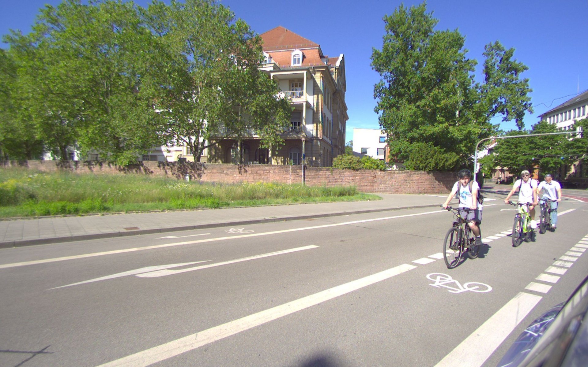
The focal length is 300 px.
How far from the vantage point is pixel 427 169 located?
1205 inches

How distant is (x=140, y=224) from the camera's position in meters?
8.72

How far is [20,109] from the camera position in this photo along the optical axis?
33667mm

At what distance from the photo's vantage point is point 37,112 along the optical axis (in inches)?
1284

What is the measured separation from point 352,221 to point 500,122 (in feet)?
90.8

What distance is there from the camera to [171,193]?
13323 mm

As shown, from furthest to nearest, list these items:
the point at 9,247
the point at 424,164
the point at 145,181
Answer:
the point at 424,164, the point at 145,181, the point at 9,247

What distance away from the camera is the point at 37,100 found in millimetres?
31012

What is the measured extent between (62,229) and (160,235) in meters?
2.39

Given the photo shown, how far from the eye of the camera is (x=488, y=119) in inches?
1306

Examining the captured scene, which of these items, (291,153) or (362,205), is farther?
(291,153)

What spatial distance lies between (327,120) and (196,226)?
4045cm

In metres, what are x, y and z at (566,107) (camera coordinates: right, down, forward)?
(69.29, -17.62, 76.30)

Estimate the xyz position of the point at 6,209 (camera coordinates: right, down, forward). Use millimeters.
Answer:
(-8439, 847, 9059)

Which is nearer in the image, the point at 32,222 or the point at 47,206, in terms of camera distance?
the point at 32,222

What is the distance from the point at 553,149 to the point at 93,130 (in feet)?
290

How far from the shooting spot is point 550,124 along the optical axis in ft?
237

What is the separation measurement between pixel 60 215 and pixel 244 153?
3222 cm

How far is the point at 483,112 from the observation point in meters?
32.9

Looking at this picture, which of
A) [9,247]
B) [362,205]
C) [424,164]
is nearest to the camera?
[9,247]

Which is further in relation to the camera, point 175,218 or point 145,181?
point 145,181

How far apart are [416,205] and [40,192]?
1762 cm

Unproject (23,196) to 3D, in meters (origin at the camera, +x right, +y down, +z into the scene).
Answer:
(-8.96, 0.54, 10.23)
